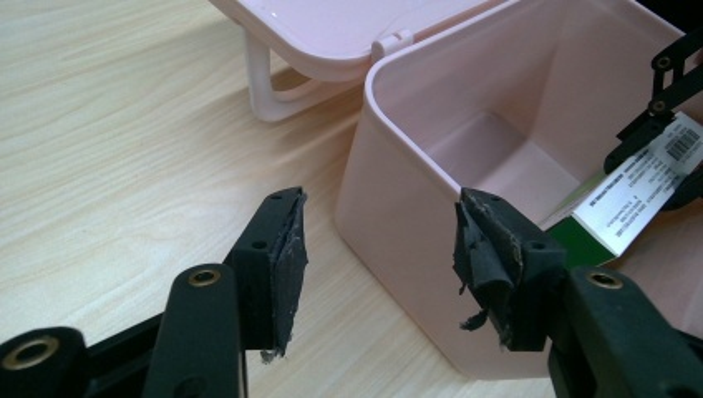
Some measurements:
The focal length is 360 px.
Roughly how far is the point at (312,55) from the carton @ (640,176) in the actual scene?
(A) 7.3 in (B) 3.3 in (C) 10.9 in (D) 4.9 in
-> (A)
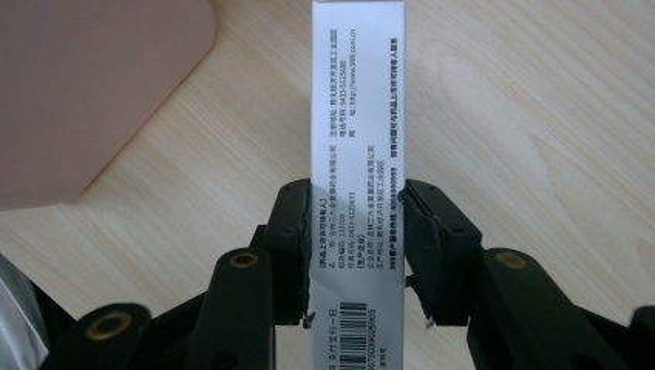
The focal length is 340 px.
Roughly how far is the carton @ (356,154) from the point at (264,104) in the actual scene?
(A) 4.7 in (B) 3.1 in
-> (A)
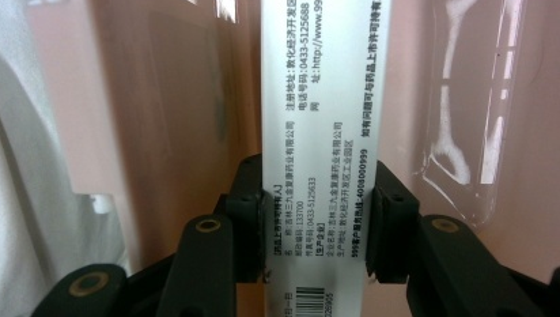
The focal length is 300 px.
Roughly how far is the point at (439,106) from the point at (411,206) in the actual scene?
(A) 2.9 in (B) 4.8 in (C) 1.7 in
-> (B)
